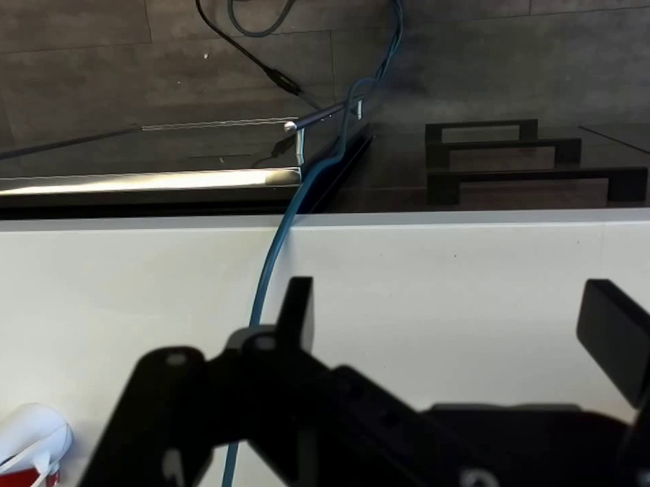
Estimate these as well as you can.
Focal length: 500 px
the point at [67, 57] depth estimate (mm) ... 1723
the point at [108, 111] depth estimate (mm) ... 1757
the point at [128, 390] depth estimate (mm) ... 101
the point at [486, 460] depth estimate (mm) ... 72
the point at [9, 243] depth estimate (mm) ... 502
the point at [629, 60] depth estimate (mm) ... 1428
